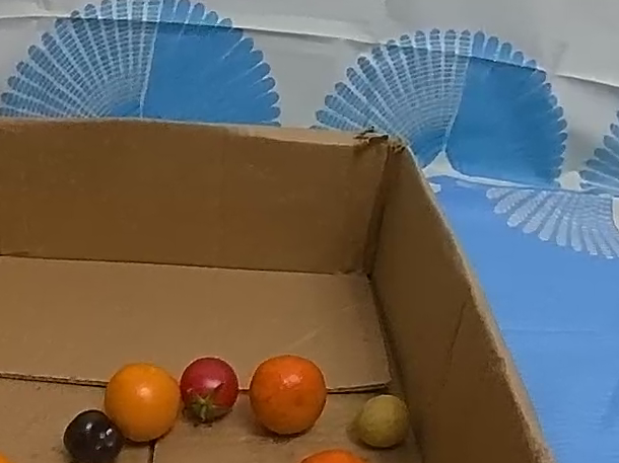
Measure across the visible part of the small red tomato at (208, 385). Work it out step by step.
True size ~ 3.3 cm
Edges: (204, 357), (214, 421)
Size in pixels = sqrt((214 - 204)**2 + (421 - 357)**2) = 65 px
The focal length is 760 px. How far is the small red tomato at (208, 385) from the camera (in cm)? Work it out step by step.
Depth = focal length * true size / size in pixels = 760 * 3.3 / 65 = 38.6 cm
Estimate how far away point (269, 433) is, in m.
0.379
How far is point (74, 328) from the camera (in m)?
0.432
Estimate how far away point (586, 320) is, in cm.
54.8
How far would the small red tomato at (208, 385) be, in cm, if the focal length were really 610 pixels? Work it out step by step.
Depth = focal length * true size / size in pixels = 610 * 3.3 / 65 = 31.0 cm
